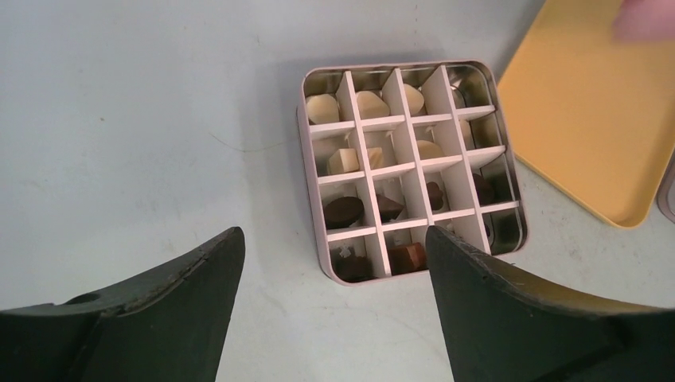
Does moving the yellow tray near (x=587, y=85) to the image centre require increasing its x-coordinate?
Answer:
no
In a 1x2 grid whose cells are indexed by increasing x, which cell contains the yellow tray near (x=587, y=85), column 1 or column 0?
Answer:
column 1
